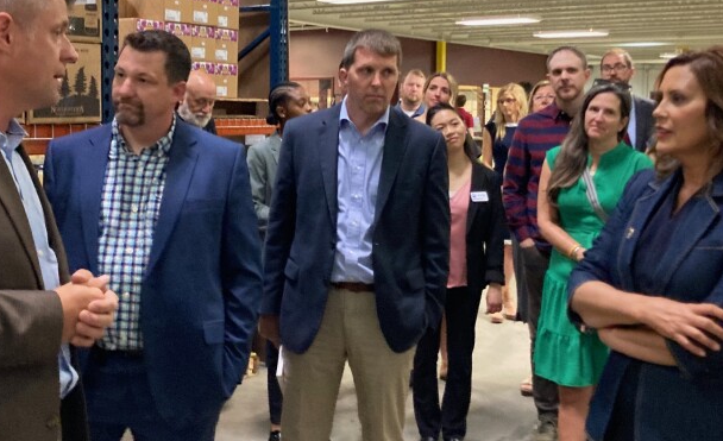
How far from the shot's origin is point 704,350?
6.78ft

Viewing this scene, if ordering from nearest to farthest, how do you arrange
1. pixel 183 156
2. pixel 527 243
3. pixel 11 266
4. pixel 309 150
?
1. pixel 11 266
2. pixel 183 156
3. pixel 309 150
4. pixel 527 243

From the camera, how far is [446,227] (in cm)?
332

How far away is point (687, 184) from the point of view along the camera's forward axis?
228 centimetres

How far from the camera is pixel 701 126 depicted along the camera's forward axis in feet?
7.26

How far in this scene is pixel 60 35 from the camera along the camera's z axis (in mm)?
1678

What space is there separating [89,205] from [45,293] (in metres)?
0.94

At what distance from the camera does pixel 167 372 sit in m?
2.44

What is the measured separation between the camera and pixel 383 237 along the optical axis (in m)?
3.17

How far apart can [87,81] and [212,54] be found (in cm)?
136

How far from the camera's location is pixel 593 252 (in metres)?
2.48

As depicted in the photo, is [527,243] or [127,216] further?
[527,243]

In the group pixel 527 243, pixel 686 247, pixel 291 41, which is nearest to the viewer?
pixel 686 247

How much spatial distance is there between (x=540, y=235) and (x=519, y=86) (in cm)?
421

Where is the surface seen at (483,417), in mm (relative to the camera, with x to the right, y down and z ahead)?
(694, 1126, 5509)

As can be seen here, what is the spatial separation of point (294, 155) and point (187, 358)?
1.03m

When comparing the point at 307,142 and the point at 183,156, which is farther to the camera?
the point at 307,142

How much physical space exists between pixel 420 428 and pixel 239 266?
2.48 m

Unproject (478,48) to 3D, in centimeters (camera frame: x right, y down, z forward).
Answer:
(324, -478, 2688)

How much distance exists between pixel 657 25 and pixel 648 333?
22.3 m

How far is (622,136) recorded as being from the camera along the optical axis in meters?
4.07

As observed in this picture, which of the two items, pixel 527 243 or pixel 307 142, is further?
pixel 527 243

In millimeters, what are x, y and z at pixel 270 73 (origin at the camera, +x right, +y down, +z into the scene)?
(-509, -825, 5364)
